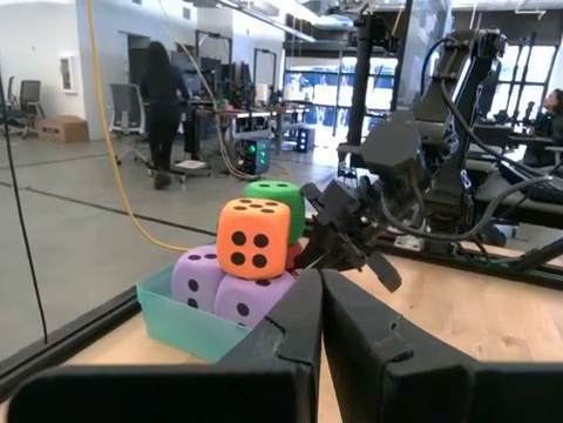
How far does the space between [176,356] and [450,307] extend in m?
0.414

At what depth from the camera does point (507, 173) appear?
1.254 metres

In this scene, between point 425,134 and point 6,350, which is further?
point 6,350

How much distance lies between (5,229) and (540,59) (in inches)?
237.25

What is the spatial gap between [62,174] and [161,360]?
462.5 cm

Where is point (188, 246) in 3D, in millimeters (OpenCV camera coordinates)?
(-672, 250, 2742)

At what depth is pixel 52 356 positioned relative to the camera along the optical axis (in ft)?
1.337

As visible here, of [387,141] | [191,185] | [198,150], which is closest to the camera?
[387,141]

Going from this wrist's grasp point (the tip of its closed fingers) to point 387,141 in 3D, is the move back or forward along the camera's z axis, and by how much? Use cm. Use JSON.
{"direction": "forward", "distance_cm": 31.0}

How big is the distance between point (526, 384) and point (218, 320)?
398 mm

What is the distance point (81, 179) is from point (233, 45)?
9.336ft

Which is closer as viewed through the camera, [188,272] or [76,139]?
[188,272]

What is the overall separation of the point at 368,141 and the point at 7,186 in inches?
174.80

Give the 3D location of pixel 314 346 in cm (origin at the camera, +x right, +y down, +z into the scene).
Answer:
(0.6, 2.3, 6.5)

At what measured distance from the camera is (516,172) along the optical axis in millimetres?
1169

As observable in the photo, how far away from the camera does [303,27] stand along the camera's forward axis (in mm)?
5396

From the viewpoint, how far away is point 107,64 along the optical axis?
208.63 inches

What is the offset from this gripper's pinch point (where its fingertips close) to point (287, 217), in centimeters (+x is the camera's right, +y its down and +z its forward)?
(-0.4, -1.3, 31.6)

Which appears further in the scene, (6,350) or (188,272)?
(6,350)

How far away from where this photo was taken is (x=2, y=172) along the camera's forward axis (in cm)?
406.6

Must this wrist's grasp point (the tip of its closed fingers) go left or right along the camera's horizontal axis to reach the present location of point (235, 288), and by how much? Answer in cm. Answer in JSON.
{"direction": "left", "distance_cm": 6.5}

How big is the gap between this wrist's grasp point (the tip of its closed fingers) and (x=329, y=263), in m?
0.387

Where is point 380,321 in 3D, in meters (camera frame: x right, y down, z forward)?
(0.019, 0.021, 0.073)

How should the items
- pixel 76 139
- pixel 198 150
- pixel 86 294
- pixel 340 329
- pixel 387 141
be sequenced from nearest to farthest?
pixel 340 329 < pixel 387 141 < pixel 86 294 < pixel 198 150 < pixel 76 139

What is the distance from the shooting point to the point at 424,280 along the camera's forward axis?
0.670 meters

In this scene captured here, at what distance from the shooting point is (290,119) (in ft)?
17.982

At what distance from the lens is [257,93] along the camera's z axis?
208.16 inches
